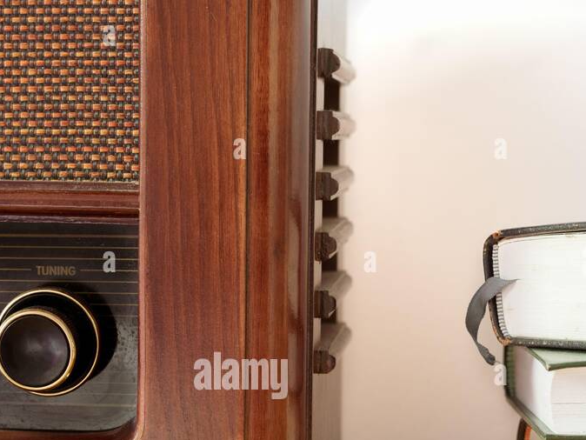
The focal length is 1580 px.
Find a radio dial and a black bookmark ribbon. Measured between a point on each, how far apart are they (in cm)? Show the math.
Radio dial: pixel (47, 342), depth ≈ 55.3 cm
Black bookmark ribbon: pixel (479, 310), depth ≈ 59.2 cm
Gap across the image ≈ 15.8 cm
Depth gap = 59.2 − 55.3 = 3.9 cm
Total distance = √(gap across the image² + depth gap²) = √(15.8² + 3.9²) = 16.3 cm
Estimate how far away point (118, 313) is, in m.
0.564
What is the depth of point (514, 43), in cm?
69.4
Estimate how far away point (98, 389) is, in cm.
57.4
